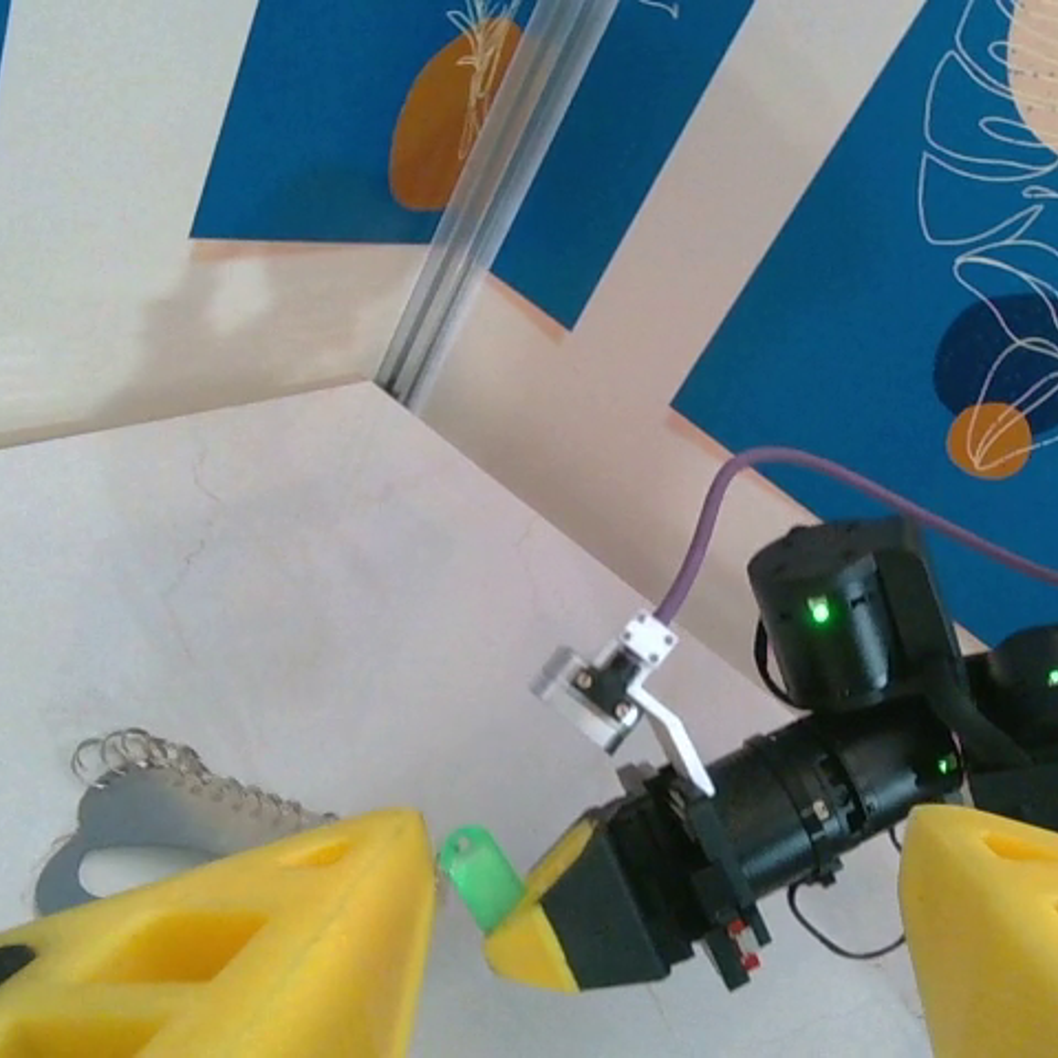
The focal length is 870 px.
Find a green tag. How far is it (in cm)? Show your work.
Location: (472, 860)
Opposite edges: (452, 833), (507, 913)
Size in pixels = sqrt((507 - 452)**2 + (913 - 833)**2) = 97 px
Real size ~ 3.7 cm
Depth = focal length * real size / size in pixels = 870 * 3.7 / 97 = 33.2 cm
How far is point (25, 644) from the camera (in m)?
0.407
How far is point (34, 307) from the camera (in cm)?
47.3
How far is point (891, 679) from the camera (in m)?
0.328
